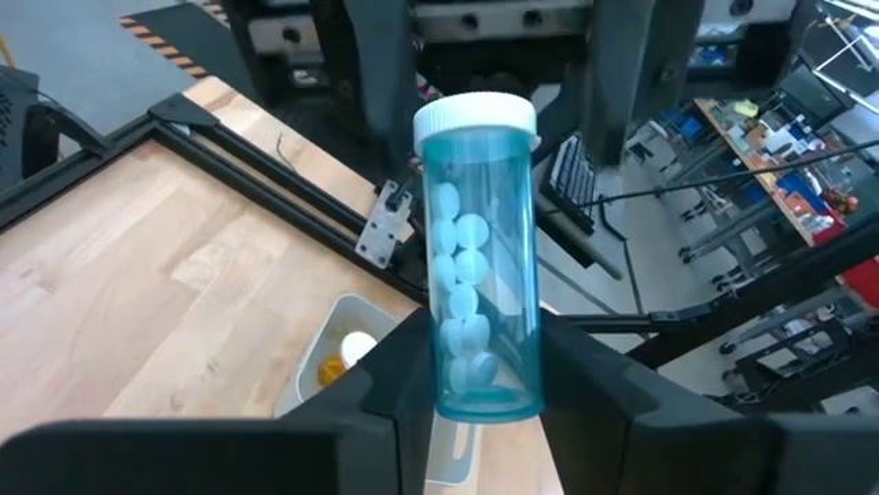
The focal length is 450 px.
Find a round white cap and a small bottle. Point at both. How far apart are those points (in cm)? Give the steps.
Round white cap: pixel (486, 109), depth ≈ 8.7 cm
Small bottle: pixel (477, 139), depth ≈ 8.9 cm
Difference across the image ≈ 0.6 cm
Depth difference = 8.9 - 8.7 = 0.2 cm
Straight-line distance = sqrt(difference across the image^2 + depth difference^2) = sqrt(0.6^2 + 0.2^2) = 0.6 cm
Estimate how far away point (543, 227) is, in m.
0.989
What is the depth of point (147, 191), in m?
0.489
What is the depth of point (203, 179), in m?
0.545
